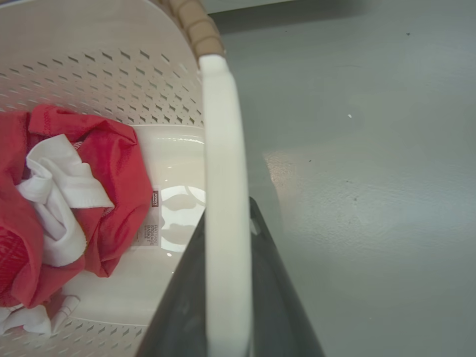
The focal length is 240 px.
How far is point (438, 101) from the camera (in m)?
0.195
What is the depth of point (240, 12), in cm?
23.2
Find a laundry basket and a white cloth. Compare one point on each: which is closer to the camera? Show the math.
Laundry basket: at (118, 60), depth ≈ 14.2 cm
White cloth: at (60, 187), depth ≈ 17.2 cm
Comparison: 14.2 < 17.2
Closer: laundry basket
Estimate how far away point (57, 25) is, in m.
0.116
